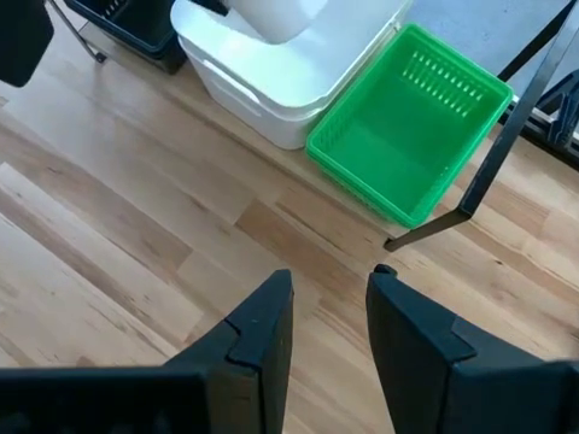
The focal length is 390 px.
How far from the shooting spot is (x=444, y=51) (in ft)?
1.12

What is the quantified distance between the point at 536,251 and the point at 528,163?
101mm

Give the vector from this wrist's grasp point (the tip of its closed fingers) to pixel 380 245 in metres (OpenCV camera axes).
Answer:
(0.085, 0.011, 0.308)

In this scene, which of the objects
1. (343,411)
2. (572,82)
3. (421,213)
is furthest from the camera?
(572,82)

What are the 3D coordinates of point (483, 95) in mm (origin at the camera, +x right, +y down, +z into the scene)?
(173, -108, 346)

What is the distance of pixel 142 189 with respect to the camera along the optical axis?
1.407 ft

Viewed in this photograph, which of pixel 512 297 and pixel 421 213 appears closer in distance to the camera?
pixel 421 213

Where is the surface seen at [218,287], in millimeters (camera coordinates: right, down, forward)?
(-72, 73, 404)

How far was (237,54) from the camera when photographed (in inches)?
15.42

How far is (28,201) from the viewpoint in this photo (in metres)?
0.42

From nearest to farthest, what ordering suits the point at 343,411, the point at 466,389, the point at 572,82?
the point at 466,389 → the point at 343,411 → the point at 572,82

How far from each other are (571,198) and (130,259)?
485 mm

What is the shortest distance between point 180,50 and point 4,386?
1.358 ft

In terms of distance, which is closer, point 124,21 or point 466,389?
point 466,389

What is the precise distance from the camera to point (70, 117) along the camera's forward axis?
449 mm

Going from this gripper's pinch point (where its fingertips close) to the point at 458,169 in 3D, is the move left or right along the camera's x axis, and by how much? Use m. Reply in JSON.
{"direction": "right", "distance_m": 0.123}

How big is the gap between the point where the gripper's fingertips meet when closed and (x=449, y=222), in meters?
0.18

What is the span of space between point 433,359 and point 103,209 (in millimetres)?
423

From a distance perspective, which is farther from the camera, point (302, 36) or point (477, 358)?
point (302, 36)

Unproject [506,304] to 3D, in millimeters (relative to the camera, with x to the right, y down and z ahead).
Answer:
(226, 91, 403)

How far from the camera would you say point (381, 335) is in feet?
0.30

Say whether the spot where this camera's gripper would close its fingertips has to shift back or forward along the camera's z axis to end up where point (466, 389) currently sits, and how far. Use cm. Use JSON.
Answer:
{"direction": "back", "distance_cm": 5.2}

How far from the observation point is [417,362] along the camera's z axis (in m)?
0.07

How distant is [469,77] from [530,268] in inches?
8.45

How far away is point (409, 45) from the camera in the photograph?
35.9 centimetres

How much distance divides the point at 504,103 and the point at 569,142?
15.8 centimetres

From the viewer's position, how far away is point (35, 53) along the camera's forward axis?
0.584 ft
